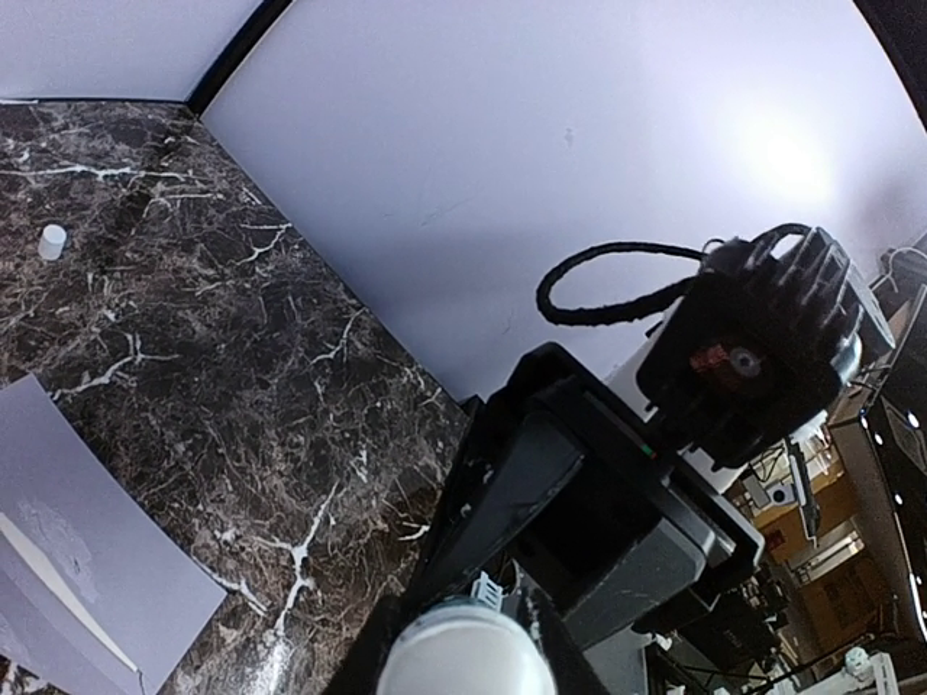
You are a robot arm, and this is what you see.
The small white cap seen at 52,239 lies to the gripper's left.
The gripper's remaining advance to be level with the small white cap seen at 52,239 is 275 millimetres.
On the wrist cam picture, the small white cap seen at 52,239 is away from where the fingers aim, vertically, by 41 millimetres up.
